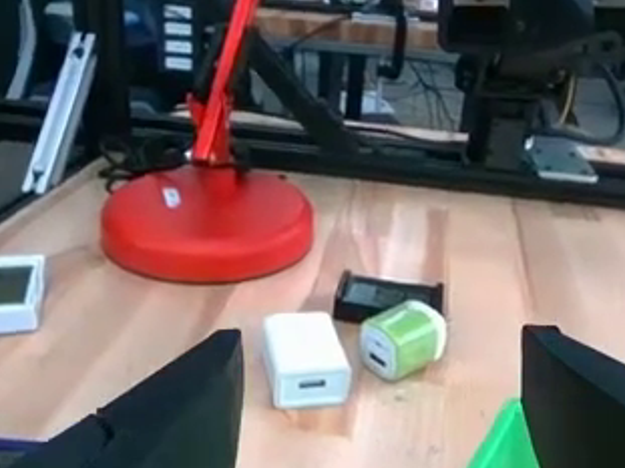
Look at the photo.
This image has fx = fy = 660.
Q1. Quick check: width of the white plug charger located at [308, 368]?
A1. Approx. 38 millimeters

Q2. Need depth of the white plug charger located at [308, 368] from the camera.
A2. Approx. 303 millimeters

